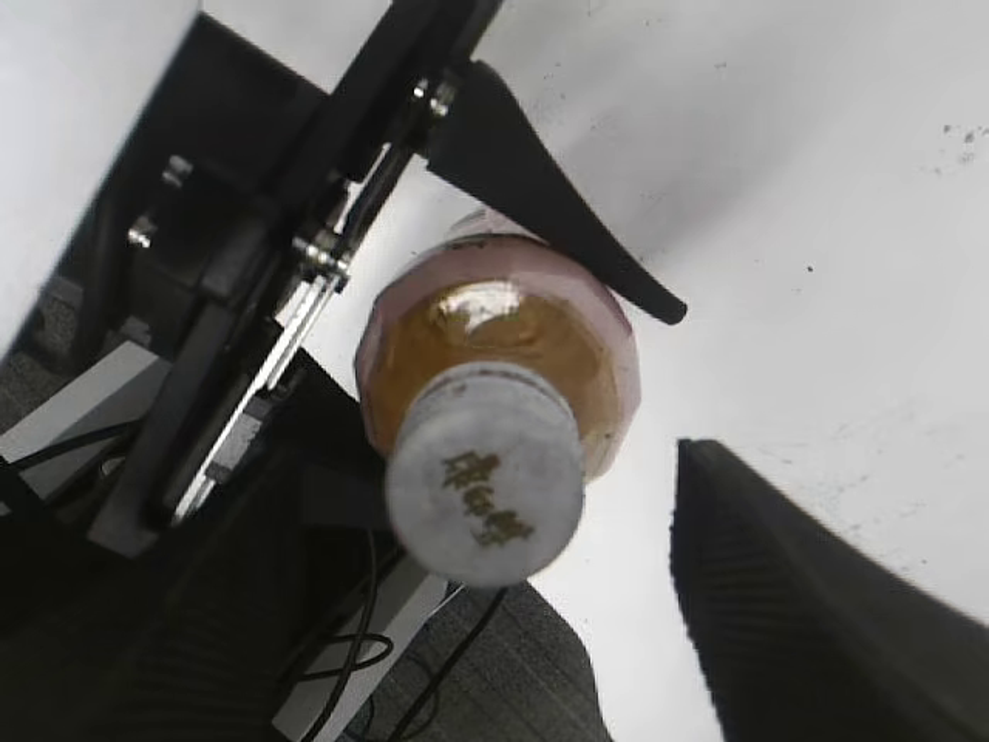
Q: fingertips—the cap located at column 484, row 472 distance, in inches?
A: 0.5 in
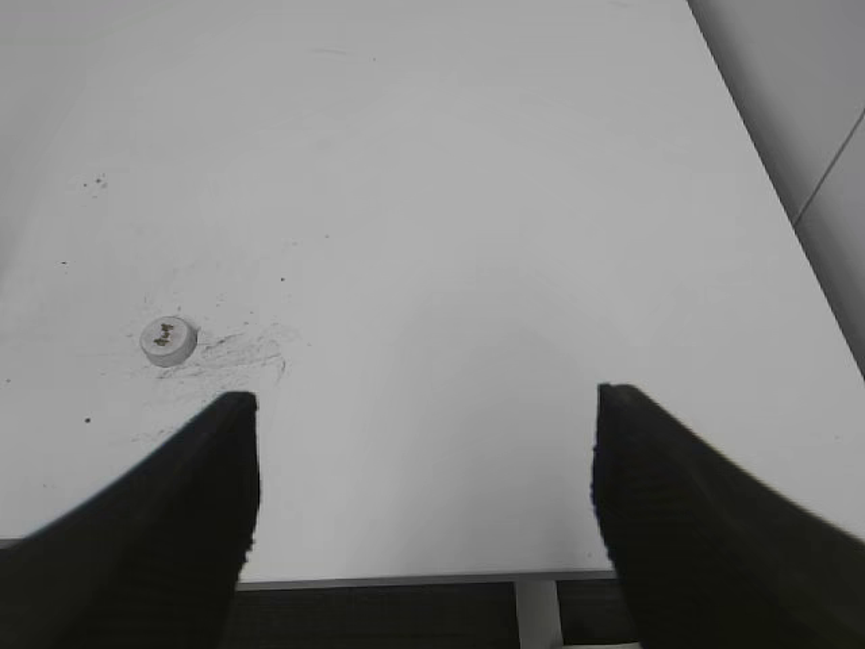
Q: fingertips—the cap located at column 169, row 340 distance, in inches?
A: 12.4 in
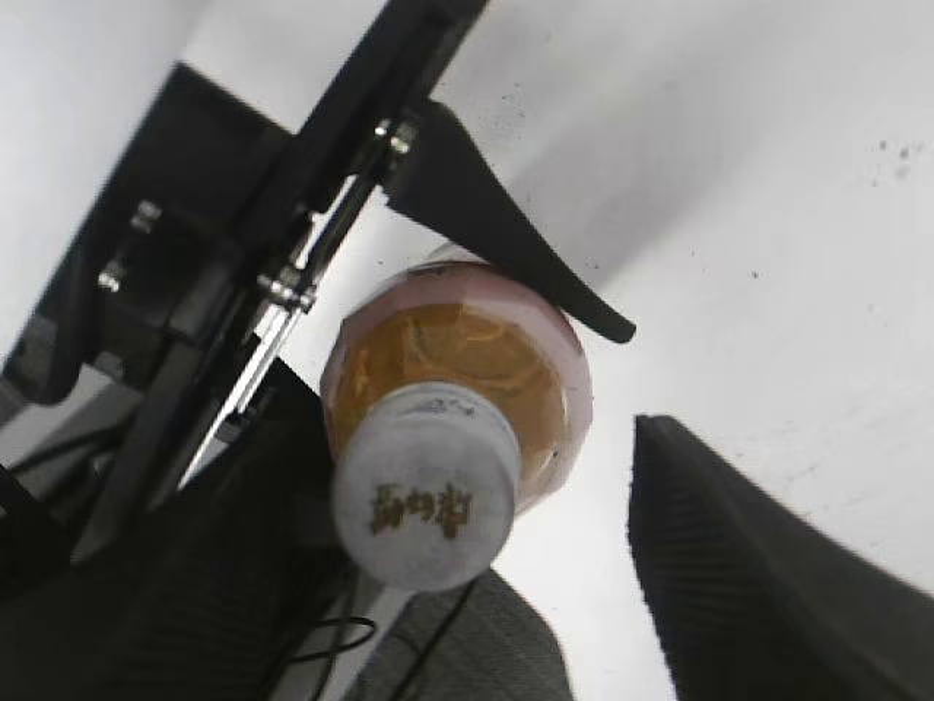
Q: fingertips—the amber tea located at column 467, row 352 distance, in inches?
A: 1.2 in
